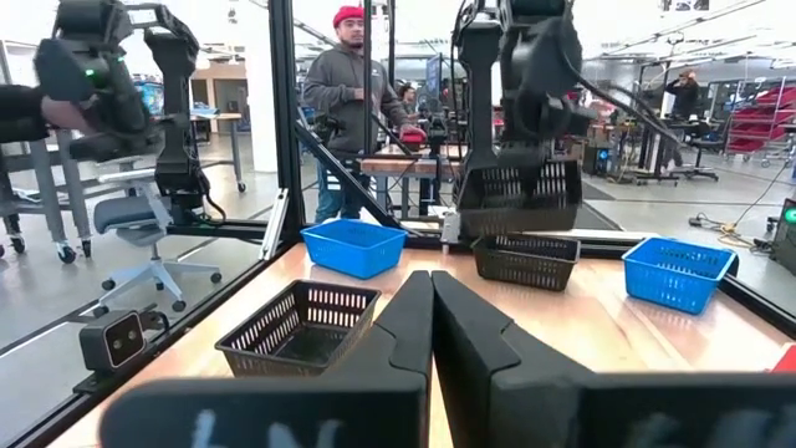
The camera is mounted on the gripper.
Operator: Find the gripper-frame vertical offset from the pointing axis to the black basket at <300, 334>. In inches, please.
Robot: Down by 9.5 in
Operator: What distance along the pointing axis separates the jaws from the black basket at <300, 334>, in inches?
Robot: 12.4 in
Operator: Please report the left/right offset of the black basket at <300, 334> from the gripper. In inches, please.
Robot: Left by 5.1 in
